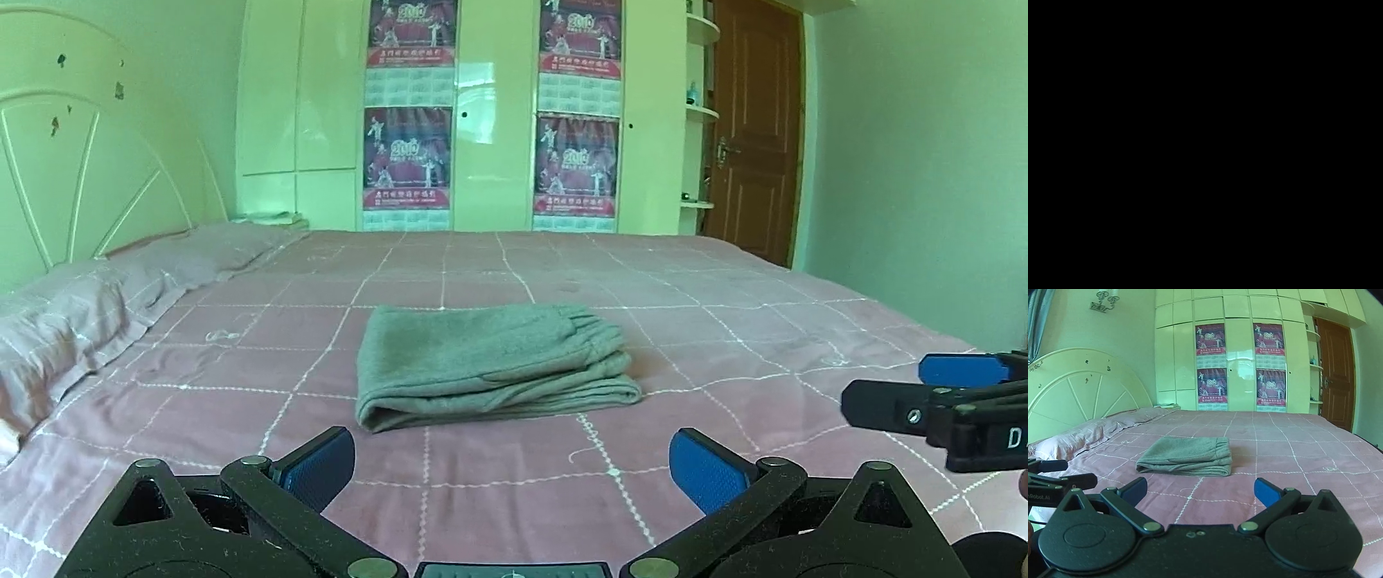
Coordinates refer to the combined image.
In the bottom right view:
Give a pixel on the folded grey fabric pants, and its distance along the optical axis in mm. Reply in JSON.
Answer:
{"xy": [1187, 457], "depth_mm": 526}

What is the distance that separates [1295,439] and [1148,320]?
7.336 ft

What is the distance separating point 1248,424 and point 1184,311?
1.860 metres

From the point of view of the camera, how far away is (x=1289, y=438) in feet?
2.397

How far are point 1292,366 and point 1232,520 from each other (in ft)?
6.687

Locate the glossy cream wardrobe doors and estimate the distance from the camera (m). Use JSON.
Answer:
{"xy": [1241, 360], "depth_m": 1.831}

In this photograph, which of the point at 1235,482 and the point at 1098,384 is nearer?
the point at 1235,482

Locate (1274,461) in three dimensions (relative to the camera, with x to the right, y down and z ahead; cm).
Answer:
(24.3, 7.0, 52.6)

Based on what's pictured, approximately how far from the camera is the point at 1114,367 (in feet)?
4.361

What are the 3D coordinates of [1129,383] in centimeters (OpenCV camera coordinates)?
(-77.7, -60.8, 158.1)

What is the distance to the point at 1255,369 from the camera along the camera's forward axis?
182.6 centimetres

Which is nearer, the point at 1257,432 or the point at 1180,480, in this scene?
the point at 1180,480

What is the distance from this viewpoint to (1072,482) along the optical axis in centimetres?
13.6

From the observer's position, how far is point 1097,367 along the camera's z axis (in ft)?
3.700

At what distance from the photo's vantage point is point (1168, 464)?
51.0 cm

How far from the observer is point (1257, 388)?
6.220 ft

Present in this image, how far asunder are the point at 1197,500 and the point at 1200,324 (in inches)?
84.79

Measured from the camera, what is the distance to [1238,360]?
1.838 metres

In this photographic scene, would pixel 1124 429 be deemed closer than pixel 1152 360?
Yes
